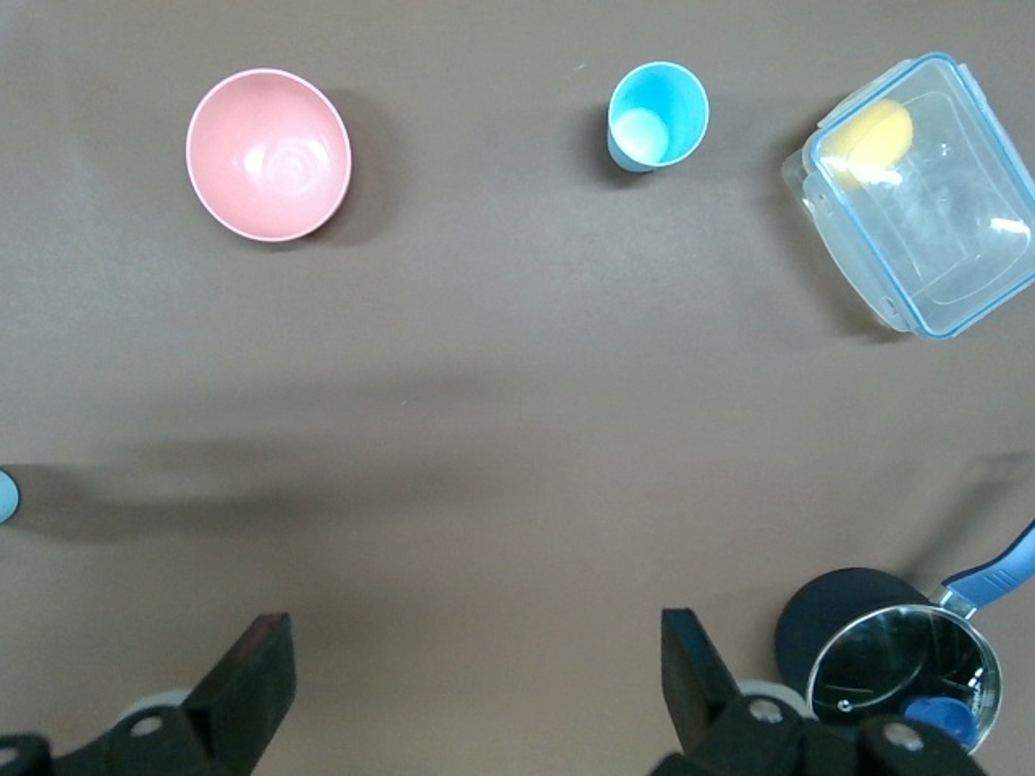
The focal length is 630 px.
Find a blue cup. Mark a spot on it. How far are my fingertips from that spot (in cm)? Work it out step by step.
Where the fingertips would meet: at (480, 618), depth ~ 16.4 cm
Blue cup: at (659, 104), depth ~ 53.3 cm
Forward = object depth - fingertip depth = 53.3 - 16.4 = 36.9 cm
Right of the fingertips ~ 12.9 cm
Down from the fingertips ~ -30.5 cm
Distance = sqrt(forward**2 + right**2 + down**2) = sqrt(36.9**2 + 12.9**2 + (-30.5)**2) = 49.6 cm
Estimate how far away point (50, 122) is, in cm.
54.6
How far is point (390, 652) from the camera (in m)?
0.627
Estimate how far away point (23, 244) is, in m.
0.562
